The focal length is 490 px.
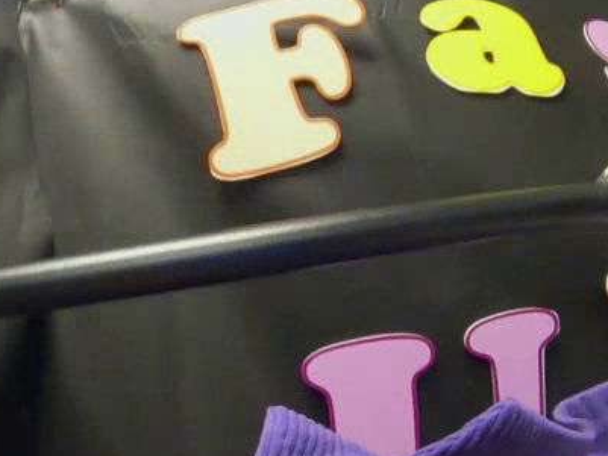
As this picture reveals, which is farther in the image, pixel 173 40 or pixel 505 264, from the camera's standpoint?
pixel 173 40

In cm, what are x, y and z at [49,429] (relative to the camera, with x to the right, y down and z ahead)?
(-25.7, 23.5, 40.7)

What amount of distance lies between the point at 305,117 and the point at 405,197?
166mm

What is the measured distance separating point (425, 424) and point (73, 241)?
0.466m

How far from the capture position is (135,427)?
434 millimetres

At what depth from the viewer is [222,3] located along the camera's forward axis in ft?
2.201

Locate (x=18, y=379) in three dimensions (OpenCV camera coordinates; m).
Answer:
(-0.267, 0.161, 0.379)

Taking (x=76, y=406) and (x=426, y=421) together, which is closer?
(x=76, y=406)

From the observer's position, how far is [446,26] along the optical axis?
0.671 metres

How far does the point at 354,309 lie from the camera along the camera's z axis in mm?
515

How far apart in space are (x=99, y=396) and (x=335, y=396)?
249 millimetres

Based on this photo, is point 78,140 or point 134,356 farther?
point 78,140

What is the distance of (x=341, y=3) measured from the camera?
635 mm

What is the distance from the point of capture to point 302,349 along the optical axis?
49.7cm

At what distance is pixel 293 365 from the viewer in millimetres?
490

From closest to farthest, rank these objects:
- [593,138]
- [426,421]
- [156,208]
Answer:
1. [426,421]
2. [156,208]
3. [593,138]

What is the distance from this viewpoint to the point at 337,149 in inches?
22.91

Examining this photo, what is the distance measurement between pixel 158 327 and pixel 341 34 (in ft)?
1.690

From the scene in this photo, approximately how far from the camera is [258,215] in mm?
548

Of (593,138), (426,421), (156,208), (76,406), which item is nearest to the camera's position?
(76,406)

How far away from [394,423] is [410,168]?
332mm

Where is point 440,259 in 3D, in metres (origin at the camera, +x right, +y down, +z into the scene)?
(0.157, 0.038, 0.539)

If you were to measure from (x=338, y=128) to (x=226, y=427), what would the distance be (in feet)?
1.369
